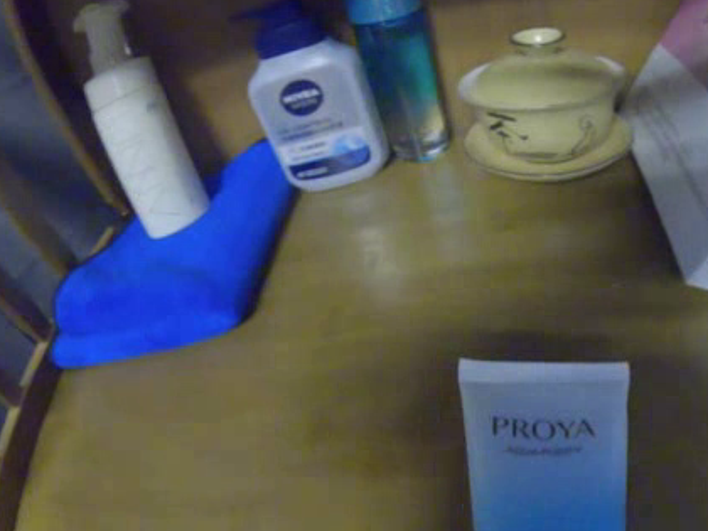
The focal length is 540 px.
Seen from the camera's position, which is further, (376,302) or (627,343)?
(376,302)

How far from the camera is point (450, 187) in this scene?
0.29 metres

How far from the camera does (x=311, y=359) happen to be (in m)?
0.22

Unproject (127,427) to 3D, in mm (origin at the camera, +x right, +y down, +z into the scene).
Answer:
(-117, 78, 237)

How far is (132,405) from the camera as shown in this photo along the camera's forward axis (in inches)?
9.70

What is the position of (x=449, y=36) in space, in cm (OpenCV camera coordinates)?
(4.2, -15.9, 29.8)

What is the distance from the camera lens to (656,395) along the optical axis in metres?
0.15

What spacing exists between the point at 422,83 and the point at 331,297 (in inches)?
5.95

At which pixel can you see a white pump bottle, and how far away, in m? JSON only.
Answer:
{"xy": [140, 128], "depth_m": 0.316}

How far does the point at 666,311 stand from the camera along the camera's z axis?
17.7cm

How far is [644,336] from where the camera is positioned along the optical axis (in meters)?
0.17

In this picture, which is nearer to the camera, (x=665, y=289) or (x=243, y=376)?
(x=665, y=289)

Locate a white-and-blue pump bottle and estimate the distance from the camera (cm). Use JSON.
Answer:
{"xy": [309, 103], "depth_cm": 29.5}

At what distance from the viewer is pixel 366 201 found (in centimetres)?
30.3

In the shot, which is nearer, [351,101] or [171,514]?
[171,514]

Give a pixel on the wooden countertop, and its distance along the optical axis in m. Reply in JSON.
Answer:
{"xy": [275, 491], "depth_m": 0.181}

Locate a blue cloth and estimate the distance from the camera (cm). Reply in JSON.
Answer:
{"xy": [174, 272], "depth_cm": 27.6}

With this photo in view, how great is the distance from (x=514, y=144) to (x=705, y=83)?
0.10 meters

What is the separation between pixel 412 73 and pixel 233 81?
0.13 m

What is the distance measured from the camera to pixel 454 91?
1.062 ft

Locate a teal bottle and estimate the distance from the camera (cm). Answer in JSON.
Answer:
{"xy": [398, 69], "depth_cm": 29.0}

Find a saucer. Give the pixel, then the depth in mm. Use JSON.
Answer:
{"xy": [550, 171], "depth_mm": 249}

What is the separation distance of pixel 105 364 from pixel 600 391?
269 mm
